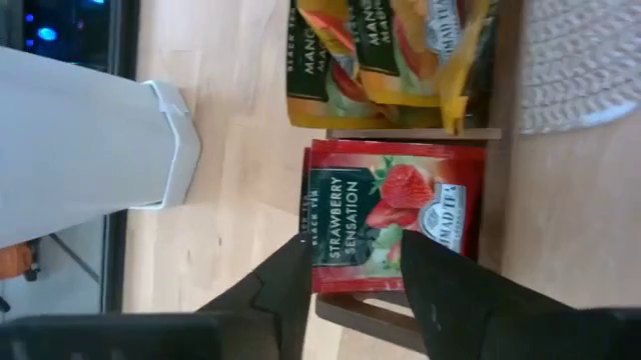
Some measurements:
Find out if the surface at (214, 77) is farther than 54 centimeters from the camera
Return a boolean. false
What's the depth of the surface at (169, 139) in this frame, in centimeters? 27.3
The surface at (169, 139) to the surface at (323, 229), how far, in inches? 8.5
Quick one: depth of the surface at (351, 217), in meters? 0.111
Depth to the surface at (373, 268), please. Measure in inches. 4.5
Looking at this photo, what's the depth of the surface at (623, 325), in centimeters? 3.5
